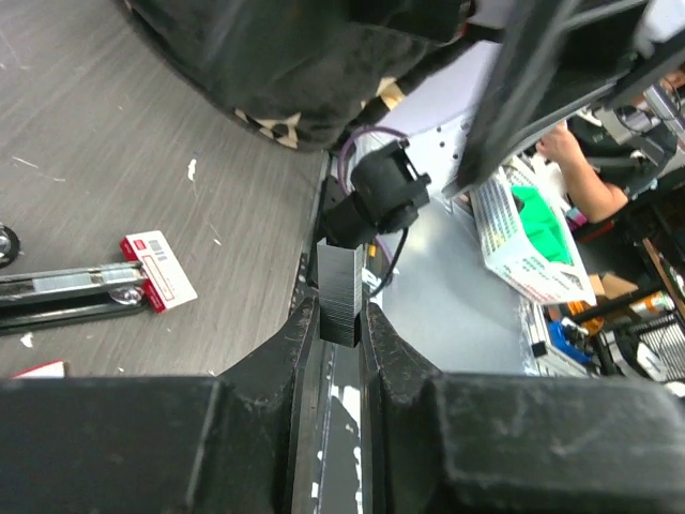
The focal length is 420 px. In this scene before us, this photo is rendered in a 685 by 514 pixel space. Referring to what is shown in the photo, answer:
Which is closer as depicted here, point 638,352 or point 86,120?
point 86,120

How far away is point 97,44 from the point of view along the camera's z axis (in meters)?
0.45

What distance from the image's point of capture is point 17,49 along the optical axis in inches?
15.26

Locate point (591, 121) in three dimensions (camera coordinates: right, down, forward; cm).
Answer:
(73.6, -40.6, 123.1)

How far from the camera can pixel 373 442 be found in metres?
0.07

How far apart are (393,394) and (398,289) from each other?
0.53 meters

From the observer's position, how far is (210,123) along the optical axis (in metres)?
0.51

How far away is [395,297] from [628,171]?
1.10 meters

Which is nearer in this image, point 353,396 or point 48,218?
point 48,218

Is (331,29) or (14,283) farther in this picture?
(14,283)

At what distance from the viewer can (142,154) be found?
42.1cm

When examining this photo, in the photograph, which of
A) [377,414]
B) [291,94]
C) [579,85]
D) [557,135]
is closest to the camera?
[377,414]

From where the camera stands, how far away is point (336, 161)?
25.73 inches

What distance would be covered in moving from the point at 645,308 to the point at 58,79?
12.503ft

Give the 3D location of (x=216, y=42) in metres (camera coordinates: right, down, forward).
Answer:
(-0.028, -0.047, 0.091)

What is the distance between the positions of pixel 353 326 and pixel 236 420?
88 mm

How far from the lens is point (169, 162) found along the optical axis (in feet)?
1.44

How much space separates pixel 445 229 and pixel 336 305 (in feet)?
2.25

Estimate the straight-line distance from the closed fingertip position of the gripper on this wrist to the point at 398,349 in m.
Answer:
0.06

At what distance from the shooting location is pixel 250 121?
55.6 centimetres

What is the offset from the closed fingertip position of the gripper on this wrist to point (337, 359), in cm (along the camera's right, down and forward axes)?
(-0.4, 9.2, 30.4)

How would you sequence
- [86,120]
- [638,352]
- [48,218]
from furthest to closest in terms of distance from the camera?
[638,352]
[86,120]
[48,218]

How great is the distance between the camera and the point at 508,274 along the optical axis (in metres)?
0.81

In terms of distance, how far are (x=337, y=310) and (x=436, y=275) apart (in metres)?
0.57

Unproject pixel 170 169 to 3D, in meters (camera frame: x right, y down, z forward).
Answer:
(-0.180, -0.093, 0.436)

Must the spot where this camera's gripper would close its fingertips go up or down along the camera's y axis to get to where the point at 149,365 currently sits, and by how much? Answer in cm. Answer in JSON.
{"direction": "down", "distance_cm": 6.7}

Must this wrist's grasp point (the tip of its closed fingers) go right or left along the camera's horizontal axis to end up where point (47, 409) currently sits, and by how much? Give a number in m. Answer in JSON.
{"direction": "left", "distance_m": 0.021}
